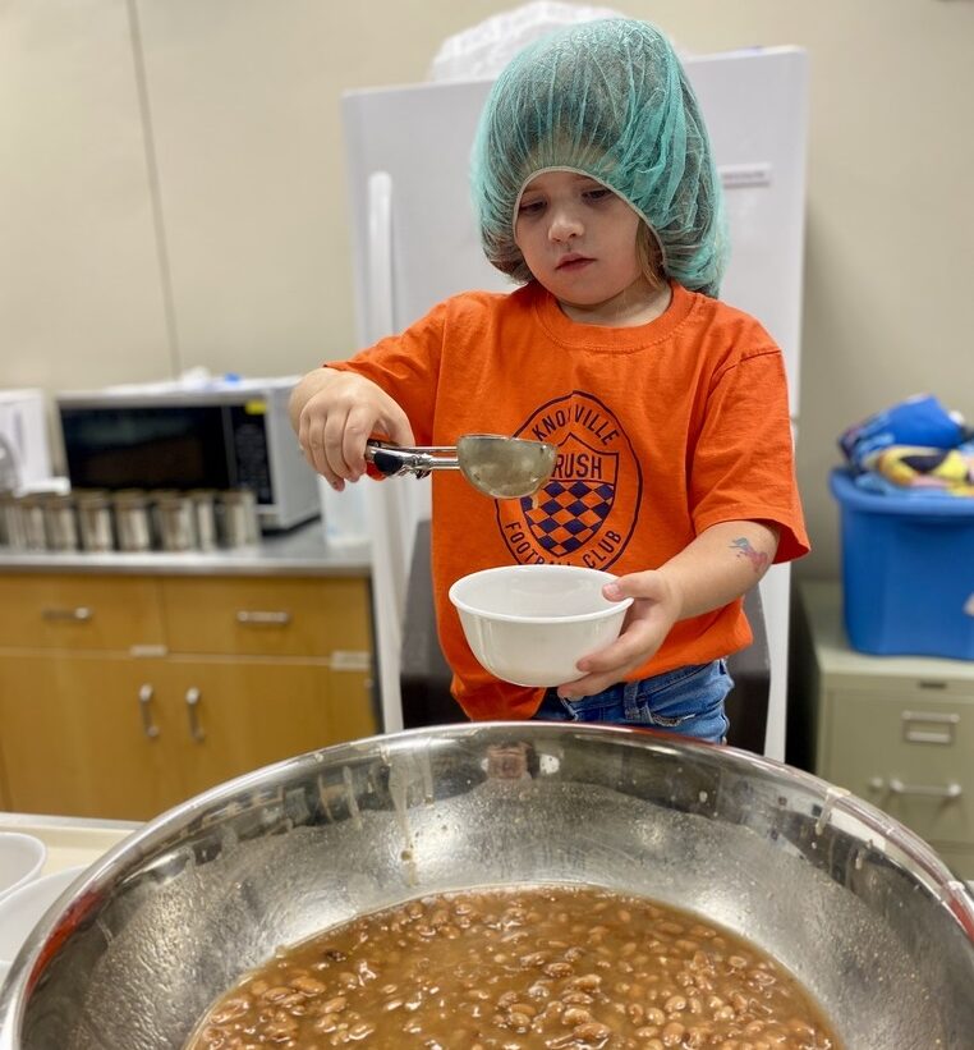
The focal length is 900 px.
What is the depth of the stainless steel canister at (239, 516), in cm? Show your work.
Edges: (239, 490), (239, 549)
Actual size ~ 14.6 cm
Apparent size = 549 - 490 = 59 px
Depth = focal length * actual size / apparent size = 900 * 14.6 / 59 = 222.7 cm
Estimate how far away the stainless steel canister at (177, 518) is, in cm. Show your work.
Edges: (174, 492), (174, 552)
Actual size ~ 14.6 cm
Apparent size = 552 - 492 = 60 px
Depth = focal length * actual size / apparent size = 900 * 14.6 / 60 = 219.0 cm
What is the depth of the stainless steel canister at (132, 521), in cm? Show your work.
Edges: (128, 490), (136, 552)
Actual size ~ 15.5 cm
Apparent size = sqrt((136 - 128)**2 + (552 - 490)**2) = 63 px
Depth = focal length * actual size / apparent size = 900 * 15.5 / 63 = 221.4 cm
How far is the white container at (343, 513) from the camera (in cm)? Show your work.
Edges: (347, 484), (347, 547)
Actual size ~ 15.3 cm
Apparent size = 547 - 484 = 63 px
Depth = focal length * actual size / apparent size = 900 * 15.3 / 63 = 218.6 cm
